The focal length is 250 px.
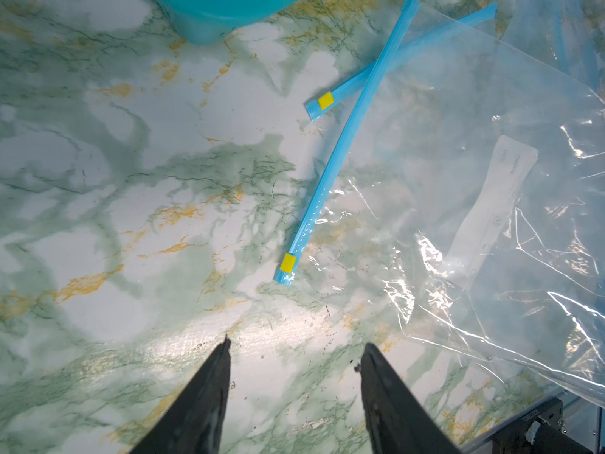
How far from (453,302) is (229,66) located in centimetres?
35.0

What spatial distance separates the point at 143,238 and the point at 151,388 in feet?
0.332

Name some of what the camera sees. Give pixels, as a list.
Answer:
- white label [495, 196]

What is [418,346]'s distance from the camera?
1.016 ft

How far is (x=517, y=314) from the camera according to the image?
16.14 inches

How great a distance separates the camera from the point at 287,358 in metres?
0.232

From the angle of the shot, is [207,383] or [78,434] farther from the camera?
[78,434]

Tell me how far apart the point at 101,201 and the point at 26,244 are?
0.044 meters

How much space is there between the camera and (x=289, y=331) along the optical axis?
0.753ft

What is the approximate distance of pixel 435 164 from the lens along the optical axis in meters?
0.295

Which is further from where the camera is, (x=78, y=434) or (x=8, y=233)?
(x=78, y=434)

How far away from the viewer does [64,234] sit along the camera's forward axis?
0.150 metres

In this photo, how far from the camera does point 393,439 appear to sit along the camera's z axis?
7.5 cm

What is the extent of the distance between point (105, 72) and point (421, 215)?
0.305 m

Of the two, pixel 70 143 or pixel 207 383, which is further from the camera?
pixel 70 143

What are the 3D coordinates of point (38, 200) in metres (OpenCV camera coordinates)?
(-0.157, -0.015, 0.143)

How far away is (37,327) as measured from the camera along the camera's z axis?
0.149 m

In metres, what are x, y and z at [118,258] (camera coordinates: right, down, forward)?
(-0.123, 0.019, 0.165)
